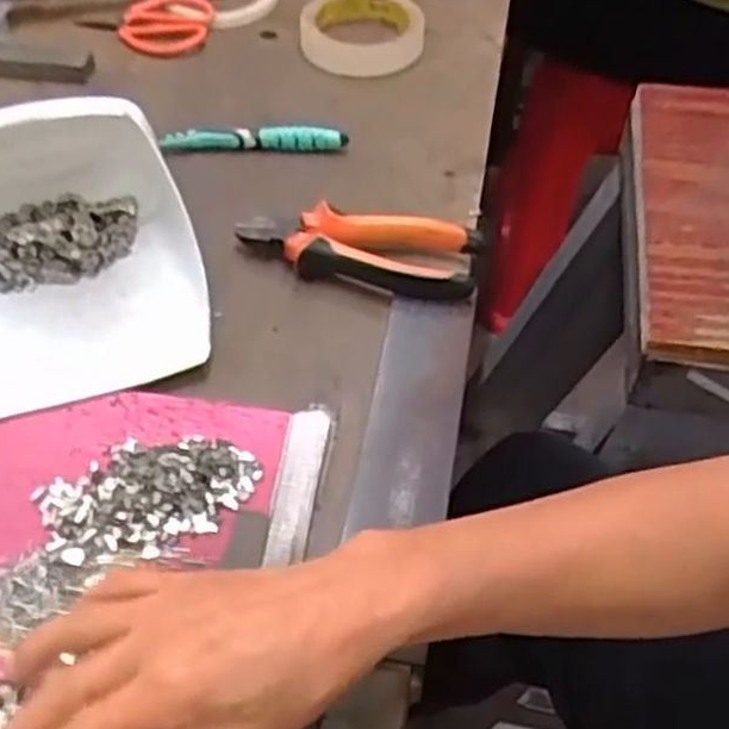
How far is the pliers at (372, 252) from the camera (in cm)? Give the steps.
Edges: (235, 228), (475, 268)
Physical span parallel to the image plane: about 15.1 cm
Span in pixels = sqrt((475 - 235)^2 + (268 - 228)^2) = 243 px
Focal length: about 900 px
Depth = focal length * physical span / span in pixels = 900 * 15.1 / 243 = 55.9 cm
